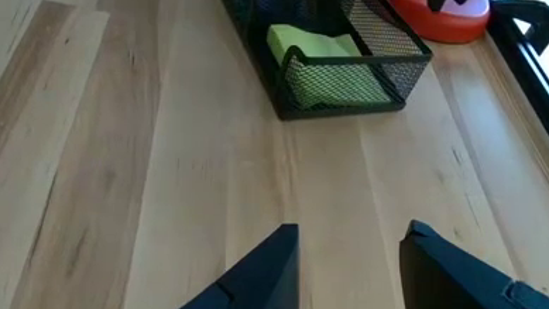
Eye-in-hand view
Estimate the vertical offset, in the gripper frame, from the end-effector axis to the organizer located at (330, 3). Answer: up: 1.9 in
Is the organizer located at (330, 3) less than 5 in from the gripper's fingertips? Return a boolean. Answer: false
